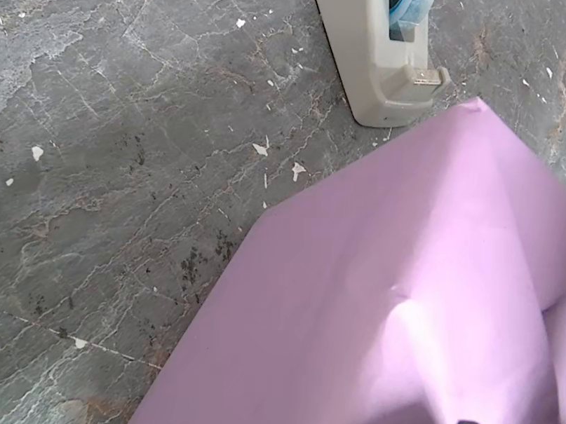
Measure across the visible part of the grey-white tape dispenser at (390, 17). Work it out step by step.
Physical size: about 6.6 cm
Edges: (326, 37), (432, 5)
Size in the image = sqrt((432 - 326)^2 + (37 - 5)^2) = 111 px
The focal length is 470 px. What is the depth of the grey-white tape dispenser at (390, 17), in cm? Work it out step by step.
Distance = focal length * physical size / size in the image = 470 * 6.6 / 111 = 27.9 cm
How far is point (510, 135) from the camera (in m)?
0.136
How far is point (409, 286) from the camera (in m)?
0.102
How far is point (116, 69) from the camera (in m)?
0.233
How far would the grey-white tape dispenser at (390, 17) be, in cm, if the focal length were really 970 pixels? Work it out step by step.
Distance = focal length * physical size / size in the image = 970 * 6.6 / 111 = 57.7 cm
